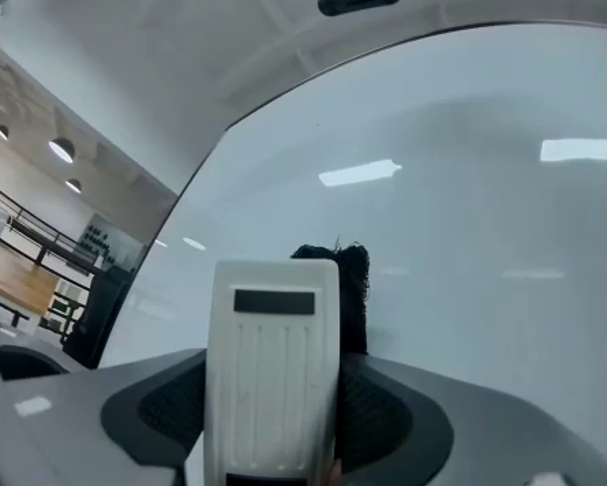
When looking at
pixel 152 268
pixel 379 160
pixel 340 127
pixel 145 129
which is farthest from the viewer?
pixel 145 129

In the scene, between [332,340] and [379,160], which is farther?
[379,160]

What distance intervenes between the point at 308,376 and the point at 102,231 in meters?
5.842

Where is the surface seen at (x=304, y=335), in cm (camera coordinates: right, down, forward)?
(0.1, 3.7, 7.8)

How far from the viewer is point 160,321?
0.238 meters

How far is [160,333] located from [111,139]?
2584mm

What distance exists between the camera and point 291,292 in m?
0.083

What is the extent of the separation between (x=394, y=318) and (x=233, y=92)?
2343 millimetres

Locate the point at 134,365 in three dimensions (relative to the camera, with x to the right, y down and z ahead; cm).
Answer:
(-6.6, 4.9, 5.7)

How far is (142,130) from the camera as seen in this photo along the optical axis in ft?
5.614

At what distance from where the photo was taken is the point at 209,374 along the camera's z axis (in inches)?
2.67

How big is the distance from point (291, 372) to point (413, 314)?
0.070 m

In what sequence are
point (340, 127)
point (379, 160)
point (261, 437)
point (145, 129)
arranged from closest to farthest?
point (261, 437) < point (379, 160) < point (340, 127) < point (145, 129)

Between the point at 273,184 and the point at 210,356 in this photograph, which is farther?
the point at 273,184

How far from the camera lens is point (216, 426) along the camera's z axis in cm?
6.2

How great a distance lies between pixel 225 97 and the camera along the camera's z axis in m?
1.749

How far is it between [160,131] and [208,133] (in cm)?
55.8

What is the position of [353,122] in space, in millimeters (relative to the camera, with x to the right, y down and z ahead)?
(57, -131, 207)

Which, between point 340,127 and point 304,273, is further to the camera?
point 340,127

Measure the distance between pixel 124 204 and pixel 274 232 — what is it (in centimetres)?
493.9

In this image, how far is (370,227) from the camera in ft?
0.457

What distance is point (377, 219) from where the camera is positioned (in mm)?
139

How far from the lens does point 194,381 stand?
0.066 meters
